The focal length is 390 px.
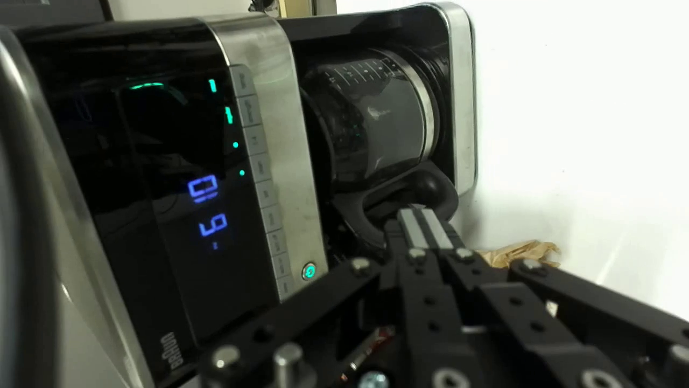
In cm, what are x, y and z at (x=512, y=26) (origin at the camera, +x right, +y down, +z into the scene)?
(14.9, -15.2, 35.4)

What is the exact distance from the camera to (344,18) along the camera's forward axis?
343 millimetres

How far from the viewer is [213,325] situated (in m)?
0.230

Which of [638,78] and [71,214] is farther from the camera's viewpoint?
[638,78]

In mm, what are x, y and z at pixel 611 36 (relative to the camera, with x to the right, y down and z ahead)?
(209, -125, 311)

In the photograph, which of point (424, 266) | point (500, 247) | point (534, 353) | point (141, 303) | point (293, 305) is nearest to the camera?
point (534, 353)

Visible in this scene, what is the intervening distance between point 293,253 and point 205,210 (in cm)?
6.6

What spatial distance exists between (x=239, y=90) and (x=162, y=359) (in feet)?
0.498

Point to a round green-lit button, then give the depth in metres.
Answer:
[309,271], 0.268 metres

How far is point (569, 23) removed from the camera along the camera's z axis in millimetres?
326

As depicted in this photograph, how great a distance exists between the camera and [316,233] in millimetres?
265

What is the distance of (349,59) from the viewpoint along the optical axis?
0.341 m

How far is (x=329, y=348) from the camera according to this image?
10.8 centimetres

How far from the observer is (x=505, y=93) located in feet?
1.223

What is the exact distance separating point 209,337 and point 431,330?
18.1 cm

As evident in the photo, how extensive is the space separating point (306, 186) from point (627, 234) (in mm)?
285

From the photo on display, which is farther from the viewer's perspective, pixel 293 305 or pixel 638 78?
pixel 638 78

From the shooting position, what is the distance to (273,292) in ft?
0.822
